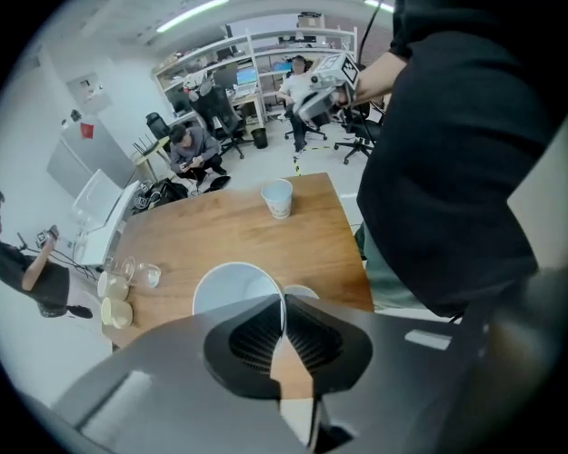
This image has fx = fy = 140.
Input: Does the spot at pixel x=347, y=235 appear deeper in the image than the spot at pixel x=211, y=182? Write 1 for yes and 0 for no.
Output: 0
Input: Depth comparison between the spot at pixel x=261, y=134 and the spot at pixel x=348, y=192: which is farther?
Output: The spot at pixel x=261, y=134
Input: Depth reading at the spot at pixel x=332, y=173 (m)?
Output: About 1.55m
Input: Distance between the spot at pixel x=223, y=135 and the spot at pixel x=253, y=162 please
Use m.
Output: About 0.60m
Input: How far does the spot at pixel x=261, y=134 sit from the spot at pixel x=348, y=192 (m)?
Output: About 1.52m
Input: Depth reading at the spot at pixel x=223, y=135 (m)?
Output: About 1.66m
Input: Along the viewing direction, how far away is the spot at pixel x=253, y=162 (m)?
Output: About 1.86m
